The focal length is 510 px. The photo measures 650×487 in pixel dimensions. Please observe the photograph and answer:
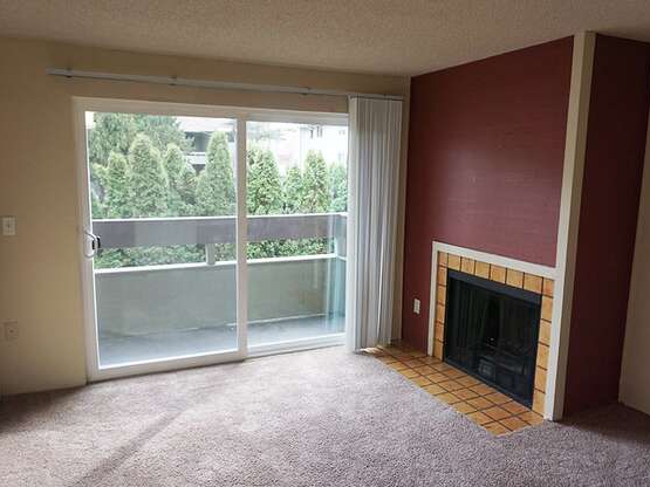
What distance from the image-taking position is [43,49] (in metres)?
3.09

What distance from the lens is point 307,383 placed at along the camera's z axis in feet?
11.6

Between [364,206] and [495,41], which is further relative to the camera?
[364,206]

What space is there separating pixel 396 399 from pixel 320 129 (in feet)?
6.83

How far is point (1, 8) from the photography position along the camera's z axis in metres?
2.42

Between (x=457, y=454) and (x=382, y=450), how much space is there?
391 millimetres

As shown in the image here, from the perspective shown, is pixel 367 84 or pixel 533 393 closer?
pixel 533 393

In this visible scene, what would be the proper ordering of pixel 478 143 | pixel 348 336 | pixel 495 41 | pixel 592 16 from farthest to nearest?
pixel 348 336, pixel 478 143, pixel 495 41, pixel 592 16

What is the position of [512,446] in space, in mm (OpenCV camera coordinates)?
(1014, 1100, 2773)

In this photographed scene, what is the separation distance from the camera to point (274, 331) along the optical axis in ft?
13.5

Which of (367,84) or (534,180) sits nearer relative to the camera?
(534,180)

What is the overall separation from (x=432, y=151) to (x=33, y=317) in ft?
9.91

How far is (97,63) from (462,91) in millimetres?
2438

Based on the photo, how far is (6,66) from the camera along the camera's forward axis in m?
3.01

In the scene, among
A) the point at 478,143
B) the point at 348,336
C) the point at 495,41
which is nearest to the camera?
the point at 495,41

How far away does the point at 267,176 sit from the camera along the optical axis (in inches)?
153

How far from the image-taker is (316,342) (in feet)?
13.9

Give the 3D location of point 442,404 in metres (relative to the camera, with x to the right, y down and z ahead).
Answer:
(0.75, 1.03, 3.27)

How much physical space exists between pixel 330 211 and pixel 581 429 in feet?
7.51

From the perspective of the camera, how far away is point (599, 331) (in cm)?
311

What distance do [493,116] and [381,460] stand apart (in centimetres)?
225

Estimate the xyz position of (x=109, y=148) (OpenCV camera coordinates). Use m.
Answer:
(-1.42, -0.63, 3.37)

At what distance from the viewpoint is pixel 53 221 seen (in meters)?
3.24
